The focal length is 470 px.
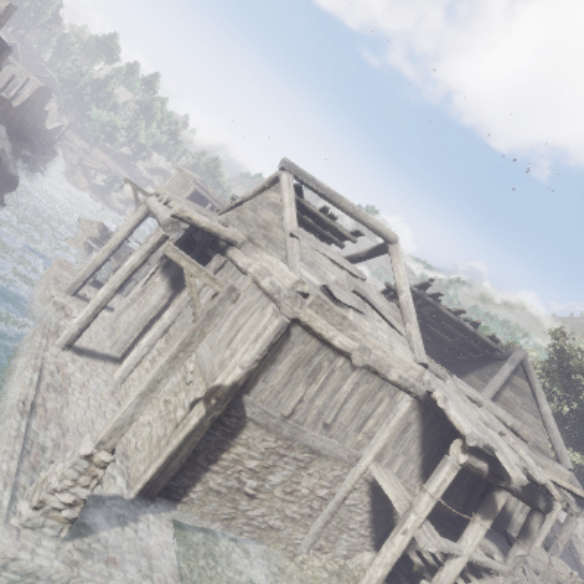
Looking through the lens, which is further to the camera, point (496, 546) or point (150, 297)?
point (150, 297)

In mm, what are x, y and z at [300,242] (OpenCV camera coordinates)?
(225, -1338, 12300)

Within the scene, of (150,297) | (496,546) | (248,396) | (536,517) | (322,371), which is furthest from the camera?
(150,297)

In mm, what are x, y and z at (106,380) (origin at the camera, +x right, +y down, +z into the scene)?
(-5516, 2583, 14286)

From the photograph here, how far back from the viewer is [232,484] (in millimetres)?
11797

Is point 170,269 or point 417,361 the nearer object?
point 417,361

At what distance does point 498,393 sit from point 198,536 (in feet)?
49.1

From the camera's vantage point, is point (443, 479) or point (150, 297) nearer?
point (443, 479)

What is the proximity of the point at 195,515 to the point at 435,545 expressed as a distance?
5.66m

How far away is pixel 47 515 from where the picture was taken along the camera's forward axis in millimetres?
8030

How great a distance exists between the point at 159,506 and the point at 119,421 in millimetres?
3847

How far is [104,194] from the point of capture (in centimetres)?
7786

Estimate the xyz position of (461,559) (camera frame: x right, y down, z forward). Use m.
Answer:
(4.35, 6.79, 12.52)

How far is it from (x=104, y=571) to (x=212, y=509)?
12.4ft

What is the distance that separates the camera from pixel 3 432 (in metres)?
9.63

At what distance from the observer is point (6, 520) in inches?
308

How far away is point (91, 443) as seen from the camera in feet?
26.9

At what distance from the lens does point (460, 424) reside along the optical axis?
38.6ft

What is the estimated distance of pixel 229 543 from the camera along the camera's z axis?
12109 mm

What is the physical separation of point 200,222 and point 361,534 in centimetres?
1030

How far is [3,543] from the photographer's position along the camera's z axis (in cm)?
731

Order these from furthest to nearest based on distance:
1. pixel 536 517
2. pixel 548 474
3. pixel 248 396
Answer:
pixel 536 517 → pixel 548 474 → pixel 248 396

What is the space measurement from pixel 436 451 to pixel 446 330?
27.0ft
